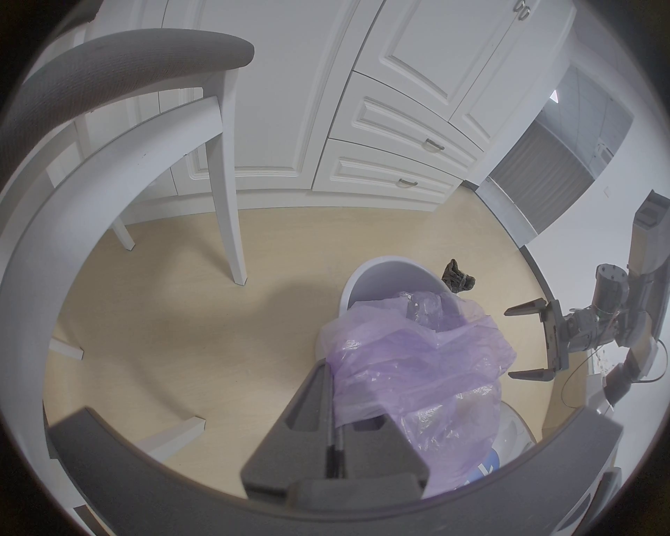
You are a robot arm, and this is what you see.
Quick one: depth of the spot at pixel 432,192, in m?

approximately 0.79 m

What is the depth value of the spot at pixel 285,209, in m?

approximately 0.60 m

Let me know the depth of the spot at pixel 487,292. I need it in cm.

approximately 77 cm

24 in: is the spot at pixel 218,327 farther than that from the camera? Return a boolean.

false

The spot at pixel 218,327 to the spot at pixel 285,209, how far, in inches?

approximately 17 in

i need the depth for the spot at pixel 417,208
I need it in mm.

approximately 900 mm

